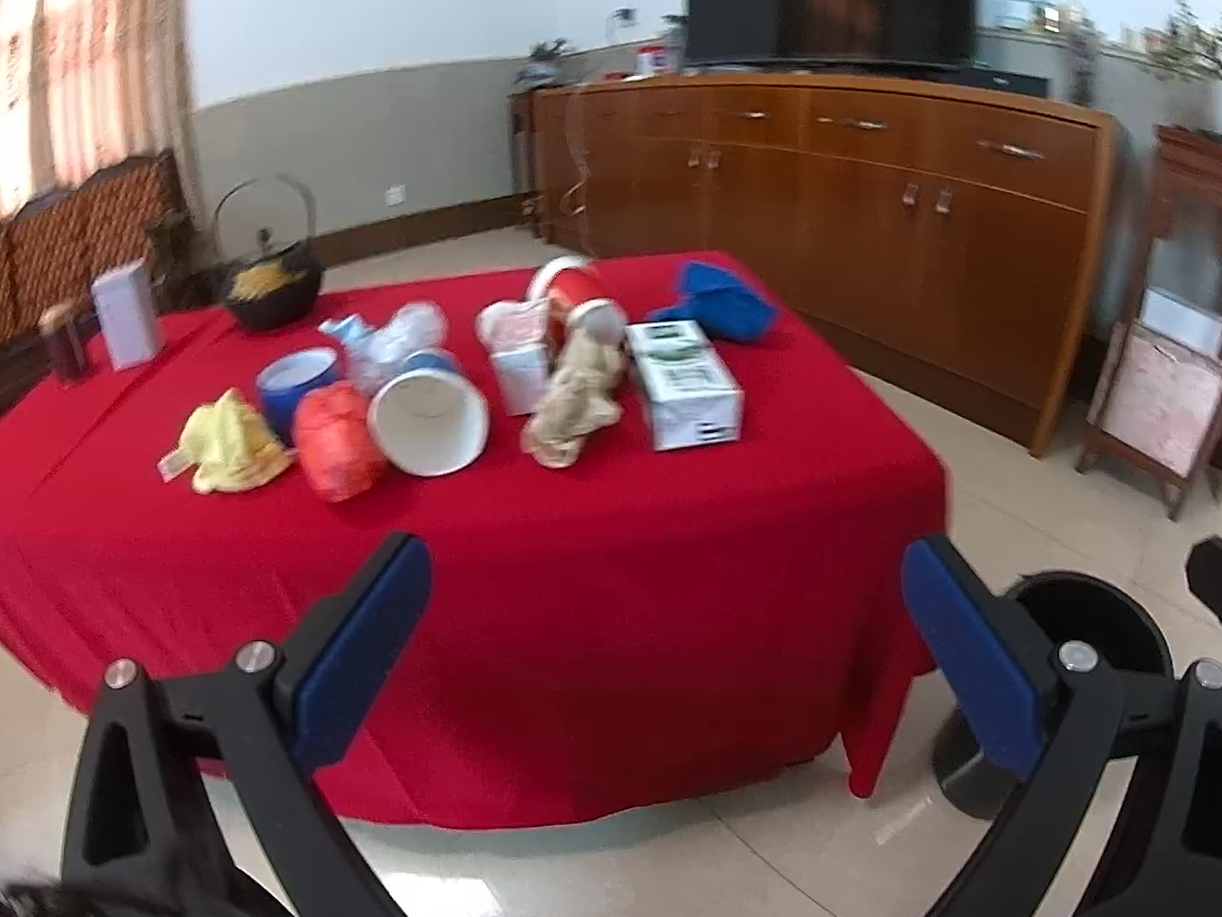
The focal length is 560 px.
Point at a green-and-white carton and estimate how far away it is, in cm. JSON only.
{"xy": [682, 383], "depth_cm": 36.0}
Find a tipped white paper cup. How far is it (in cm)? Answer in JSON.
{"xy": [430, 415], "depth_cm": 32.9}
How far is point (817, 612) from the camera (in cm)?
36.3
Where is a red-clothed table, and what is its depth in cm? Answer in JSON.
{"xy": [514, 576], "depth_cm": 30.2}
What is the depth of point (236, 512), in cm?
28.9
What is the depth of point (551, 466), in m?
0.346
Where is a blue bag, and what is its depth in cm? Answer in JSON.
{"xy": [714, 300], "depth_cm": 48.6}
